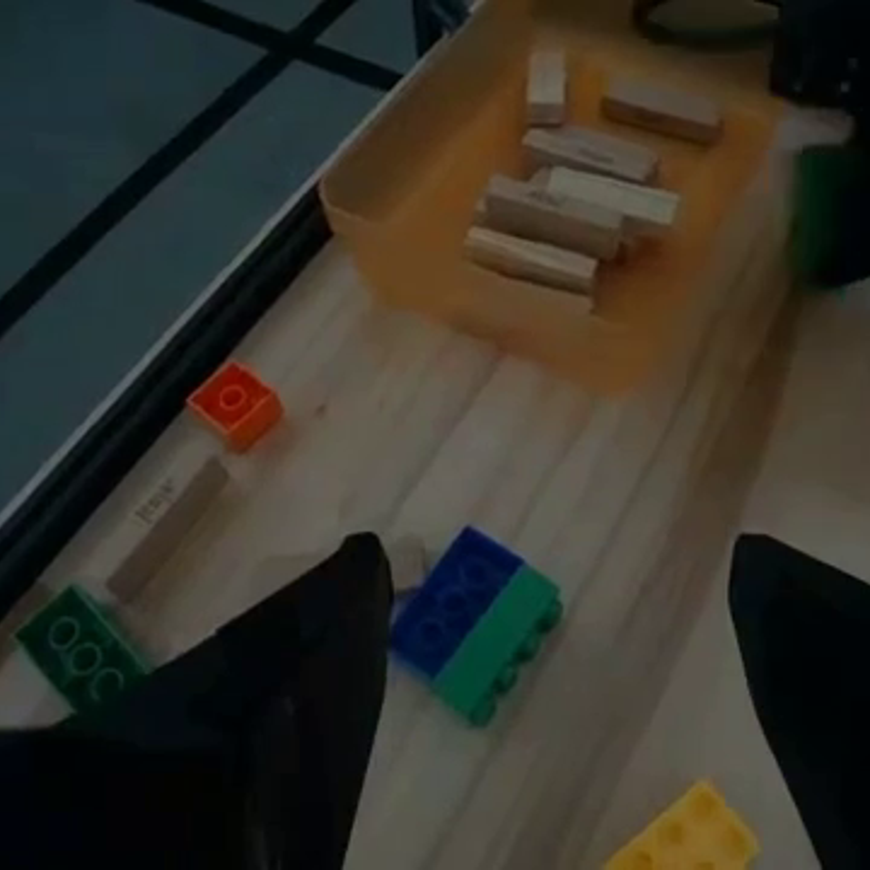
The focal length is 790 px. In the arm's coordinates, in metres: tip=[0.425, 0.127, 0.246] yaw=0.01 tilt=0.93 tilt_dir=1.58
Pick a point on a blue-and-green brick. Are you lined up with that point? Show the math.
Blue-and-green brick: pixel (474, 619)
Where the gripper would land, going straight down: (532, 819)
Error right in the image ≈ -0.022 m
Error up in the image ≈ 0.071 m
Image right, in the arm's axes = (cos(yaw), sin(yaw)) = (cos(0.01), sin(0.01)) = (1.000, 0.010)
Image up, in the arm's axes = (-sin(yaw), cos(yaw)) = (-0.010, 1.000)
Move = error right × image right + error up × image up = -0.022 × (1.000, 0.010) + 0.071 × (-0.010, 1.000) = (-0.023, 0.071) m
Target = tip + move = (0.425, 0.127) + (-0.023, 0.071) = (0.402, 0.198) m
Length of the move = √((-0.023)² + 0.071²) = 0.075 m
Lined up (within 0.02 m)? 0.075 ≥ 0.02, so no
